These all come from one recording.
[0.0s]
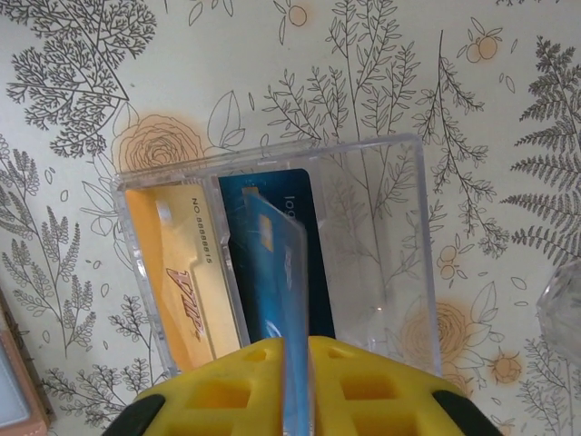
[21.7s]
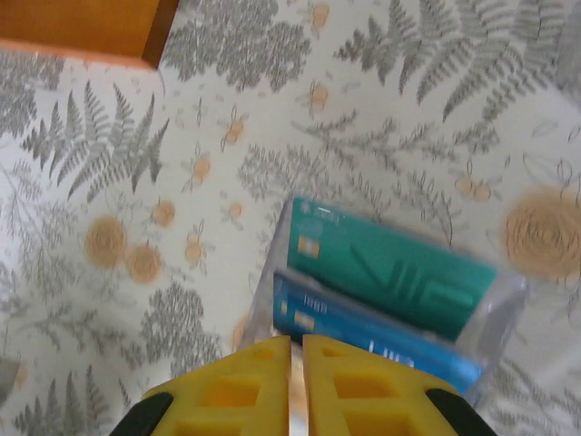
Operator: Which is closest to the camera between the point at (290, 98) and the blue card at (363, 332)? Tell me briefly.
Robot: That would be the blue card at (363, 332).
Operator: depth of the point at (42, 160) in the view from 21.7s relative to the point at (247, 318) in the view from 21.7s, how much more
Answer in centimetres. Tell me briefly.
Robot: 7.7cm more distance.
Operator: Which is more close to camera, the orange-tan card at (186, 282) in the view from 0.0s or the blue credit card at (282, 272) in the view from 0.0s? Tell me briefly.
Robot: The blue credit card is closest.
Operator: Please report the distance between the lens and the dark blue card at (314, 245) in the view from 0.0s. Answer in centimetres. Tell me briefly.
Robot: The depth is 11.8cm.
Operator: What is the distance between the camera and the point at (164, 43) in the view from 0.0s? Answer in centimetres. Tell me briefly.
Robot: 15.2cm.
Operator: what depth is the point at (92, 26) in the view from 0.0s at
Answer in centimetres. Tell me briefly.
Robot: It's about 14.7cm away.
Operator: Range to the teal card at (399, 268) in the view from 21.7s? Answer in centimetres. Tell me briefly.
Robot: Approximately 14.9cm.
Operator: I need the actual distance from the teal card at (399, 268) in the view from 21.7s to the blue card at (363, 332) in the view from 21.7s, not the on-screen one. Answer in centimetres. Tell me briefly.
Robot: It's about 3.4cm.
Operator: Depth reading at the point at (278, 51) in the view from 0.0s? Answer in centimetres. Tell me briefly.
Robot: Around 15.9cm.
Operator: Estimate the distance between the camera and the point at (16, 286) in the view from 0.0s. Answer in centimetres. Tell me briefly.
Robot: It's roughly 16.4cm from the lens.
